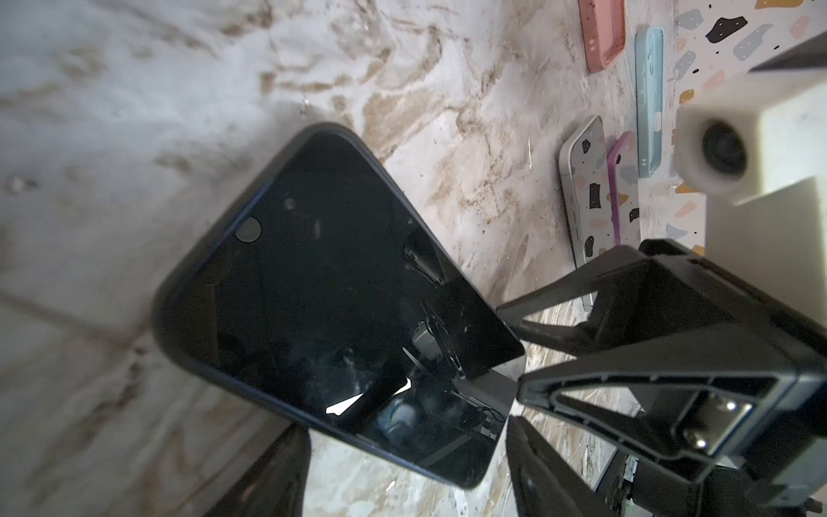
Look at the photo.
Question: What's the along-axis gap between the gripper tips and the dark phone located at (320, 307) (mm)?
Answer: 11 mm.

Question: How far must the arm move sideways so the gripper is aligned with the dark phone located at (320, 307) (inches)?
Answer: 1.0 in to the left.

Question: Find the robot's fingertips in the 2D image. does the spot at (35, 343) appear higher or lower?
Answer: Higher.

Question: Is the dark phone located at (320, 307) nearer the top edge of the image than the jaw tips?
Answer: Yes.

